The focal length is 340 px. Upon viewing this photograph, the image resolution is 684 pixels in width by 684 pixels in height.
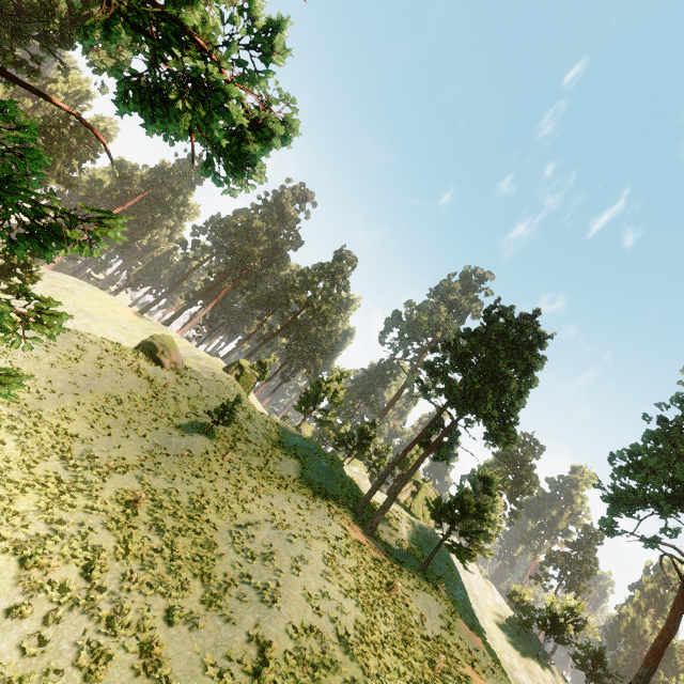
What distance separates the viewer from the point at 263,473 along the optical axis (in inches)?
965

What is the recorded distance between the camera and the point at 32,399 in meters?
19.4

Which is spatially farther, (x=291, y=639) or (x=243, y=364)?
(x=243, y=364)

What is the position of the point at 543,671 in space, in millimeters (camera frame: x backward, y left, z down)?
(-32844, -19347, 31663)

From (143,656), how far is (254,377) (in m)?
35.1

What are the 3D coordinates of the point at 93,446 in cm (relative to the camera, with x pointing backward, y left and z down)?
(-1894, 1376, 577)

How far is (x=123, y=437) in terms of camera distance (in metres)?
20.4

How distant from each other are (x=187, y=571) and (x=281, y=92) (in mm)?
15713

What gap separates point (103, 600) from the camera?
34.4ft

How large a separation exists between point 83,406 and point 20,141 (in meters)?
20.7

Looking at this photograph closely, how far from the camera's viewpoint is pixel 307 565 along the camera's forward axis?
52.7ft

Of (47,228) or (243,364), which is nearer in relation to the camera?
(47,228)

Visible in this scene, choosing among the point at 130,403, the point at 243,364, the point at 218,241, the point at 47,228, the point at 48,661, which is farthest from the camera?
the point at 218,241

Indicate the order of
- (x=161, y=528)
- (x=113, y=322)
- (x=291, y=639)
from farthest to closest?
(x=113, y=322) > (x=161, y=528) > (x=291, y=639)

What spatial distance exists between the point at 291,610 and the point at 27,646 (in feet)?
26.2

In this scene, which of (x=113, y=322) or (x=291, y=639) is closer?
(x=291, y=639)

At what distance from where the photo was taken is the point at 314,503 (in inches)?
941

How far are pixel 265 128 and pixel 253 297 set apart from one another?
61683 millimetres

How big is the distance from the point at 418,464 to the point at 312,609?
53.9ft

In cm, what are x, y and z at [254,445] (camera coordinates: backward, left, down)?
(-2823, 719, 851)

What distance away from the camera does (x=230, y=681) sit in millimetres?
9844

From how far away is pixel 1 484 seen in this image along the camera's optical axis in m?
13.0

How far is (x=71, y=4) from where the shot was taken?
2855cm
